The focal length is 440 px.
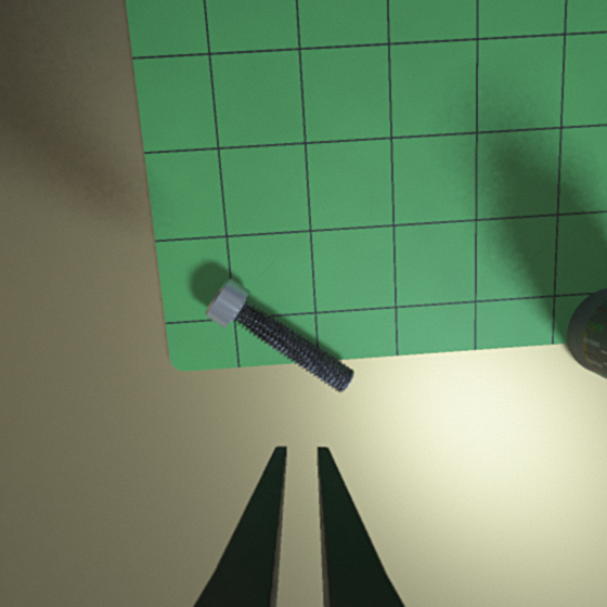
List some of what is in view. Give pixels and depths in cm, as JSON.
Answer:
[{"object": "bolt", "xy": [276, 335], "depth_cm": 23.9}]

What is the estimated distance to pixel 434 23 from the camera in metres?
0.230

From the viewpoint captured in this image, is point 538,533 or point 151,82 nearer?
point 151,82

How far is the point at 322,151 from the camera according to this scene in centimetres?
23.9

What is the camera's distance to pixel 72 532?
277 millimetres

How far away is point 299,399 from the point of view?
26.6cm

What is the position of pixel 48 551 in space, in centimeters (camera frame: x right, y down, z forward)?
(-16.2, 15.7, 27.8)

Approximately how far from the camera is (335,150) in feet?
0.786

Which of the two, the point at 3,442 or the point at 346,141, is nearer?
the point at 346,141

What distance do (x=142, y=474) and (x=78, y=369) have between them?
76mm

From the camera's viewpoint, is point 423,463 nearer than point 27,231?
No

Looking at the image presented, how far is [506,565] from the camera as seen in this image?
0.293 meters

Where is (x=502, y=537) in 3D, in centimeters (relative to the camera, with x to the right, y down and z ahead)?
(13.1, 15.4, 28.9)

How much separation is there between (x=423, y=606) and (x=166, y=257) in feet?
0.930

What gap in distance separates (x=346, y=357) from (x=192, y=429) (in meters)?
0.104

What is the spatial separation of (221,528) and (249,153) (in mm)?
230

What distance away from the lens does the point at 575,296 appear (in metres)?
0.259

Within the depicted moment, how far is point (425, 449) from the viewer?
0.275 m
